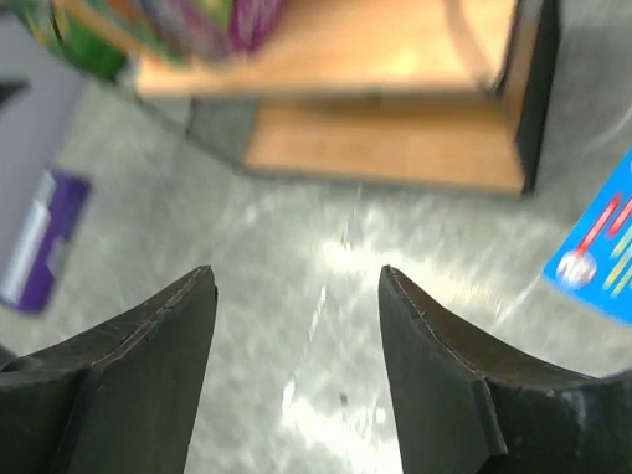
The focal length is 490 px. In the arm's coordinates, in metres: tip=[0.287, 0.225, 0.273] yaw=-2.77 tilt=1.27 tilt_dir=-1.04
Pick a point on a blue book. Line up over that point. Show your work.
Blue book: pixel (627, 259)
Spot straight below the gripper: (476, 351)
Error right in the image ≈ 0.108 m
Error up in the image ≈ 0.051 m
Image right, in the arm's axes = (cos(yaw), sin(yaw)) = (cos(-2.77), sin(-2.77)) = (-0.932, -0.363)
Image up, in the arm's axes = (-sin(yaw), cos(yaw)) = (0.363, -0.932)
Move = error right · image right + error up · image up = 0.108 · (-0.932, -0.363) + 0.051 · (0.363, -0.932) = (-0.082, -0.087) m
Target = tip + move = (0.287, 0.225) + (-0.082, -0.087) = (0.205, 0.138) m
Distance to move = √((-0.082)² + (-0.087)²) = 0.120 m
Lined up already (within 0.02 m)? 0.120 ≥ 0.02, so no
